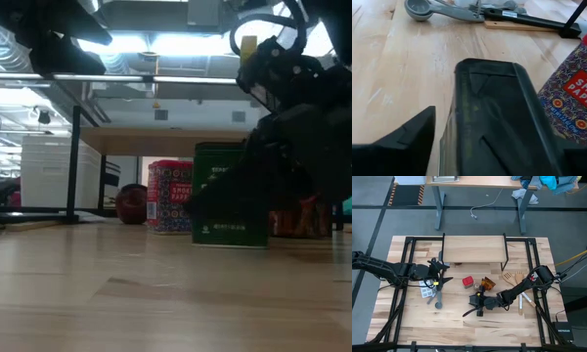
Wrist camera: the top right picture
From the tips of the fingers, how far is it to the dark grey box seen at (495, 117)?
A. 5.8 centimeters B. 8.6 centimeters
A
